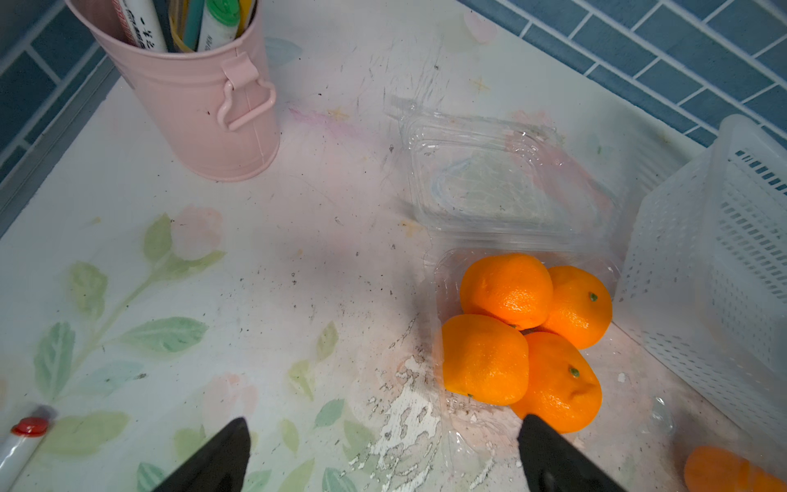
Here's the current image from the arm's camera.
Is the pink cup to the gripper's left or to its right? Tell me briefly.
Left!

Is the tool tip left of the lid seen at (496, 180)? Answer yes or no.
Yes

gripper pushed 68 cm where it points... still short of the lid seen at (496, 180)? Answer yes or no.
No

